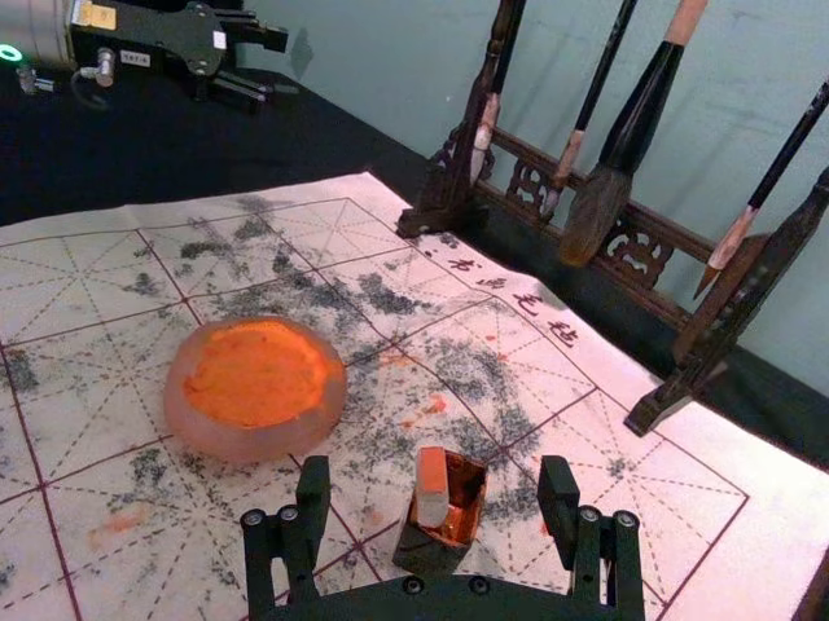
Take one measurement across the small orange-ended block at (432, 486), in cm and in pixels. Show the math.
True span ≈ 2.8 cm
Edges: (432, 446), (432, 527)
Apparent span = 527 - 446 = 81 px
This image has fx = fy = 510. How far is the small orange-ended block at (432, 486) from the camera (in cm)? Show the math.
Depth = focal length * true span / apparent span = 510 * 2.8 / 81 = 17.6 cm
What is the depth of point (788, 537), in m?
0.264
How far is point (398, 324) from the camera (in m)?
0.356
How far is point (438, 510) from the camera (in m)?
0.177
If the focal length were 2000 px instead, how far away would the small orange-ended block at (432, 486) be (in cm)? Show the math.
Depth = focal length * true span / apparent span = 2000 * 2.8 / 81 = 69.1 cm
